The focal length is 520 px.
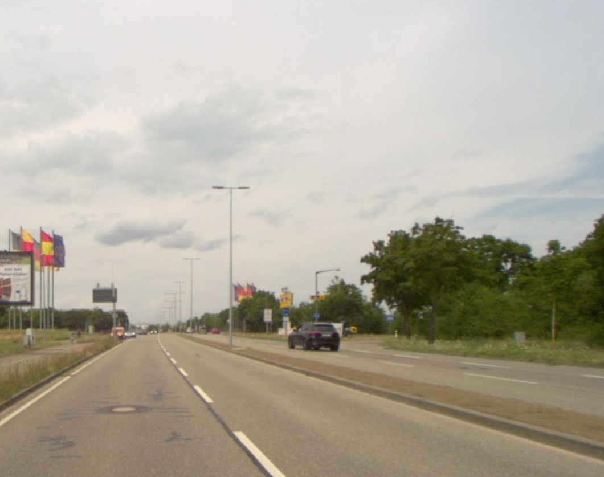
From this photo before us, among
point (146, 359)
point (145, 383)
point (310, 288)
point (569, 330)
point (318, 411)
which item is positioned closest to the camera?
point (318, 411)

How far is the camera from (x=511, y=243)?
76.2 meters

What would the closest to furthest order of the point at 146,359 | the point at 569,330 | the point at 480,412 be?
the point at 480,412, the point at 146,359, the point at 569,330

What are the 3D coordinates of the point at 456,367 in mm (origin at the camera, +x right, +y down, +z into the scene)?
(5707, 5208, 22879)

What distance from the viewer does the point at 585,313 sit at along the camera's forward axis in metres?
40.2

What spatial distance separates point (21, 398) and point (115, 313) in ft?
143

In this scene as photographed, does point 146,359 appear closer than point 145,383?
No

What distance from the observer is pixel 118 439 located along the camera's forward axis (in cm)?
696

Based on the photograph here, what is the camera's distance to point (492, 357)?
2916cm

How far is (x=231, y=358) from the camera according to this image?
25194 millimetres

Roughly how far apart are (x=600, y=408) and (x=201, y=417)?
765 cm

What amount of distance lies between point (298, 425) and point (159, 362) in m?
16.1

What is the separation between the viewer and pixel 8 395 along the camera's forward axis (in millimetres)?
9415

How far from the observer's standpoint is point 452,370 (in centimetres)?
2089

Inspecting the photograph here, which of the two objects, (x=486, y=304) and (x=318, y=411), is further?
(x=486, y=304)

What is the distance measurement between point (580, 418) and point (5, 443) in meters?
9.52

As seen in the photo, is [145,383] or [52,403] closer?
[52,403]

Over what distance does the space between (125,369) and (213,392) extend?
7.30 m

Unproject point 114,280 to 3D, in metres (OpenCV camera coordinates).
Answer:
(-19.69, 3.93, 52.09)

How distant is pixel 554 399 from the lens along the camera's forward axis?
12842 mm

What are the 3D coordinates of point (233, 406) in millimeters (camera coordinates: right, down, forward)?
(-1402, 3452, 10597)

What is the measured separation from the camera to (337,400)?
11.7 m

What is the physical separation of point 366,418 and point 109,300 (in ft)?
156
